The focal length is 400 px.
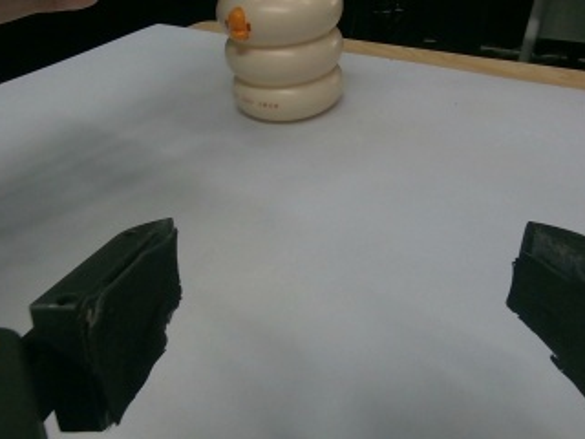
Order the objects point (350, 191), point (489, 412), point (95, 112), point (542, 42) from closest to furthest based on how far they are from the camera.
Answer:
point (489, 412) < point (350, 191) < point (95, 112) < point (542, 42)

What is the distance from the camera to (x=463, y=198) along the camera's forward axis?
0.828 feet

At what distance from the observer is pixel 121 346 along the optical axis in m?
0.072

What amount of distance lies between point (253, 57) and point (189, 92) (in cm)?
13.4

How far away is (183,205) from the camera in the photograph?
10.89 inches

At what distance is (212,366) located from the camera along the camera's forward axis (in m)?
0.185

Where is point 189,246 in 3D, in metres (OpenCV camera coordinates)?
(-0.063, 0.016, 0.246)

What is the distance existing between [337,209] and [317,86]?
0.423ft

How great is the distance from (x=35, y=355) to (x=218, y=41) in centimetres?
54.4

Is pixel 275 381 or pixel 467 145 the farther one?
pixel 467 145

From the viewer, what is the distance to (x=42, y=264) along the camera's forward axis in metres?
0.248

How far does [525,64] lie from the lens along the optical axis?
0.440 m

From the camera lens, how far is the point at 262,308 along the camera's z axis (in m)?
0.206

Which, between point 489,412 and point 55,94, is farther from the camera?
point 55,94

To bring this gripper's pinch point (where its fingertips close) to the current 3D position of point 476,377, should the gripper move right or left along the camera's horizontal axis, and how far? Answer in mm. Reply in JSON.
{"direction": "right", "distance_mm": 67}

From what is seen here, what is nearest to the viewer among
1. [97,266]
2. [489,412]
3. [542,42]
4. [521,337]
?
[97,266]

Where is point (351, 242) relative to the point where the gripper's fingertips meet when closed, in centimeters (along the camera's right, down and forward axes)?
(2.3, 0.7, 12.3)

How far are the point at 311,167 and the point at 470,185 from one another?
0.111 meters

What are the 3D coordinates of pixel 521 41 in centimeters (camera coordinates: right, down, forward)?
(94.2, -73.2, 158.9)

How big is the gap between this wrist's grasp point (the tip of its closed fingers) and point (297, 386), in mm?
91

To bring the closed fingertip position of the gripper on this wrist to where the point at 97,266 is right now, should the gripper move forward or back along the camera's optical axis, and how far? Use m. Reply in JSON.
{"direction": "back", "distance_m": 0.038}

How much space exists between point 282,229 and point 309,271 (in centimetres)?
3.9

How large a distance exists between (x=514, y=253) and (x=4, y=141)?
16.94 inches

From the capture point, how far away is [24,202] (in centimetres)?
29.9

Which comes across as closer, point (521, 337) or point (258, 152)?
point (521, 337)

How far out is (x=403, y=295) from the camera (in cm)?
20.3

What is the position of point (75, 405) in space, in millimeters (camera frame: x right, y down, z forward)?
(-37, 32, 69)
